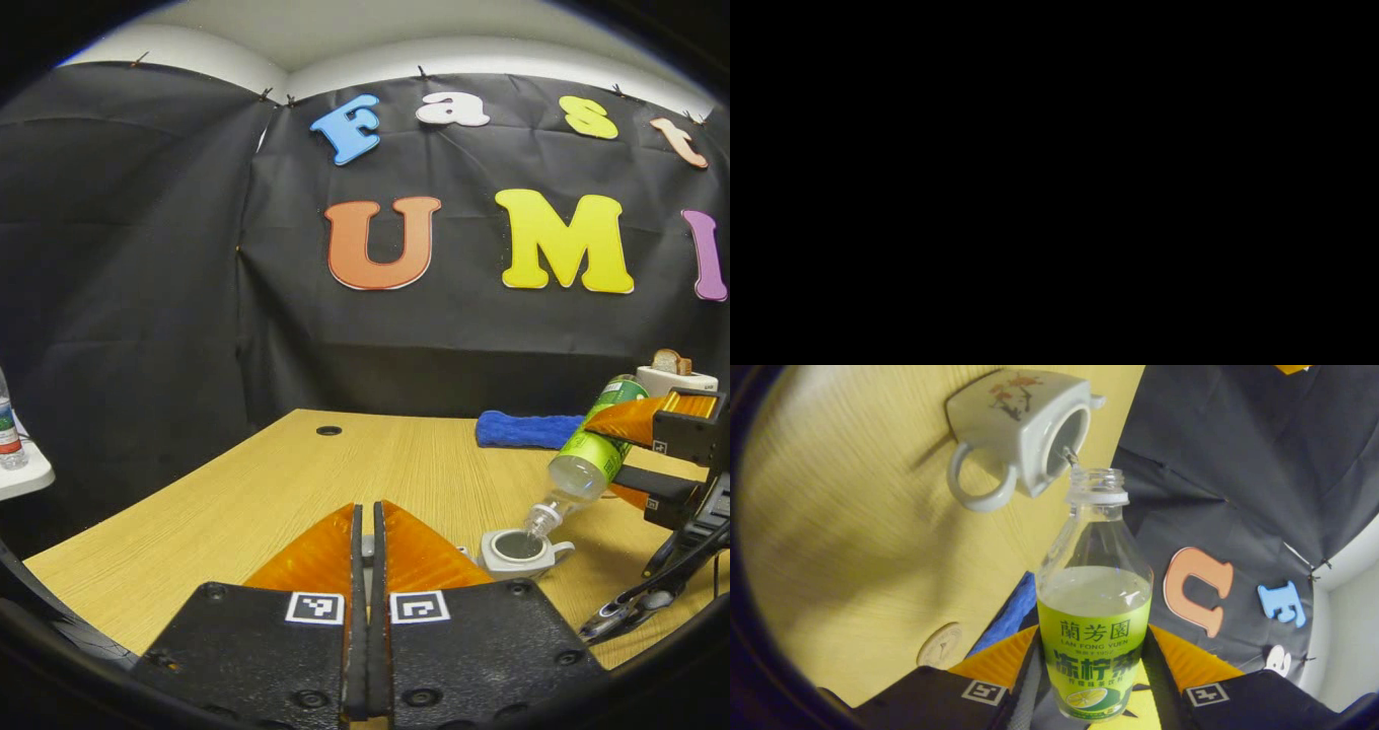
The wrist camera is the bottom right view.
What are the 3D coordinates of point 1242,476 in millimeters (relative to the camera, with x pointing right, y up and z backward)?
(750, 310, -722)

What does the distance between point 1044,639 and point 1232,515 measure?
3.599 ft

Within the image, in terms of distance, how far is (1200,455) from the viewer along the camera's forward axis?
0.75 meters

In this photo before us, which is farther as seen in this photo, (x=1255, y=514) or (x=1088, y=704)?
(x=1255, y=514)

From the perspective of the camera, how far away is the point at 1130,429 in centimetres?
81.1

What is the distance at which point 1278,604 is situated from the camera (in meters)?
0.73

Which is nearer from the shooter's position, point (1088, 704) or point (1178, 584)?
point (1088, 704)

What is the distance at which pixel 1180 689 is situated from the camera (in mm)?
70

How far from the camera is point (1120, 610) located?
99mm

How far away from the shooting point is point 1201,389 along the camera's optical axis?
62.0 cm

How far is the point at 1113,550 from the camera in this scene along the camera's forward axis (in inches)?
4.21

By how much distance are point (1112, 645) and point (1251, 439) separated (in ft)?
3.37

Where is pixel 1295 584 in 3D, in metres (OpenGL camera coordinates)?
(1.250, -0.292, -0.797)

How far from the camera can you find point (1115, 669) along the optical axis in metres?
0.11

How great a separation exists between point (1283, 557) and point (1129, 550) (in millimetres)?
1347

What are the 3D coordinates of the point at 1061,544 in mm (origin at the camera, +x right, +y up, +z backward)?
(4, 2, -116)

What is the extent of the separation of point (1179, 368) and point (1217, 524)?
30.23 inches

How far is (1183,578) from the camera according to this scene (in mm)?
718

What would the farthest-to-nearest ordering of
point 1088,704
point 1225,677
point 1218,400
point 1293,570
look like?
point 1293,570 → point 1218,400 → point 1088,704 → point 1225,677

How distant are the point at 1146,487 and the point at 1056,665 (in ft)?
2.89

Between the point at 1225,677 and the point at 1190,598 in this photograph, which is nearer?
the point at 1225,677

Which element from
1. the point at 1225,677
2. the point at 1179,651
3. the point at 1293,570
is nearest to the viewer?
the point at 1225,677

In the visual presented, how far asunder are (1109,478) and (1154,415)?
864 millimetres
